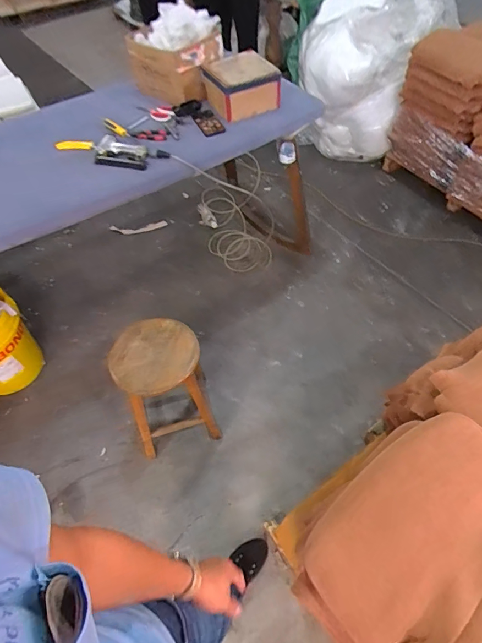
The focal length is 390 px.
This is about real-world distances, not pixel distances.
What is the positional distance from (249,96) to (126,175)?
1.765ft

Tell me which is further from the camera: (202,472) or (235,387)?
(235,387)

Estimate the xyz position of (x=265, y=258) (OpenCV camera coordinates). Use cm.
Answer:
(13.3, -34.2, 214.0)

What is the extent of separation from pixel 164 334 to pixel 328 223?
1.33 m

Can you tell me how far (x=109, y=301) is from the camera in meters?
2.04

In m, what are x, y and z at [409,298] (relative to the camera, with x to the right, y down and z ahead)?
(0.778, -0.106, 1.828)

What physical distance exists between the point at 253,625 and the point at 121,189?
4.909ft

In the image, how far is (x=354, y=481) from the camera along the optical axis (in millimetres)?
772

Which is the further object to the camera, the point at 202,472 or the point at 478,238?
the point at 478,238

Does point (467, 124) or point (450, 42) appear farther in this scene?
point (467, 124)

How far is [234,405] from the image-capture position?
1595 mm

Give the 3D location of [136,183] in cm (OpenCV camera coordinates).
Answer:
(-37.6, -49.9, 142.2)

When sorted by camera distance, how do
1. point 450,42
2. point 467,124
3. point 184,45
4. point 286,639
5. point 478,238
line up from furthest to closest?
point 478,238 → point 467,124 → point 450,42 → point 184,45 → point 286,639

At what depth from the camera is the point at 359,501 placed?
0.74 m

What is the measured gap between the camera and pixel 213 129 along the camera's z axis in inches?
56.53

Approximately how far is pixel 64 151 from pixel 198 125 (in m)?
0.52

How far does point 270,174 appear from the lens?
8.423 feet

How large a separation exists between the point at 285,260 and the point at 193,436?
1059mm

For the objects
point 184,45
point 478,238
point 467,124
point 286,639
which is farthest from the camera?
point 478,238

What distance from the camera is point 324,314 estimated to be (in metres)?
1.83

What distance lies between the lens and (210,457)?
57.77 inches

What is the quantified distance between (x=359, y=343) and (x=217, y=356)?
0.61 meters

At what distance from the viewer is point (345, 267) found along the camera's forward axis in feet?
6.61
